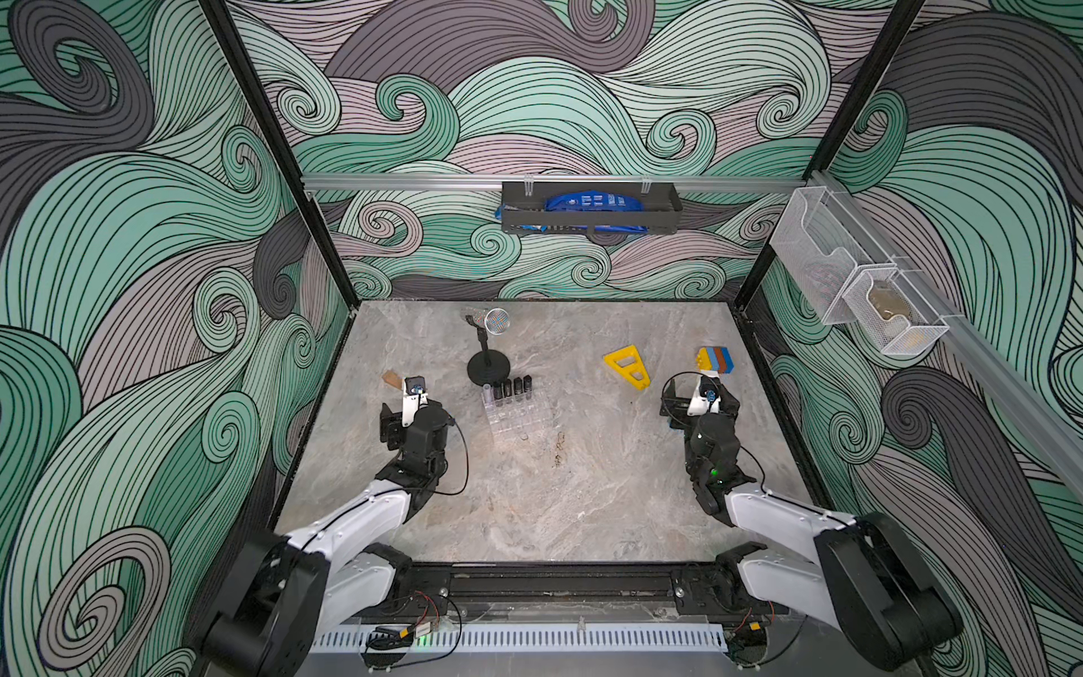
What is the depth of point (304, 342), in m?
1.02
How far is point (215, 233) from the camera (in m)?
0.74
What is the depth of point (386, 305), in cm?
122.1
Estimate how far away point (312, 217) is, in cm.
102.3
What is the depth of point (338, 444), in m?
0.93
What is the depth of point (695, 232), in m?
1.10
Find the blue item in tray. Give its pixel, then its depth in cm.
(583, 201), 94.5 cm
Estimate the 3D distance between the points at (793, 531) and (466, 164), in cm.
92.1
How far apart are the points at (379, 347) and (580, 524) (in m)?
0.69
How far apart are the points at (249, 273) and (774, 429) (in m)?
1.20
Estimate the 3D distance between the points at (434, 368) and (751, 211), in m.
0.92
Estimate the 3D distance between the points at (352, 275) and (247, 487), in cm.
61.9
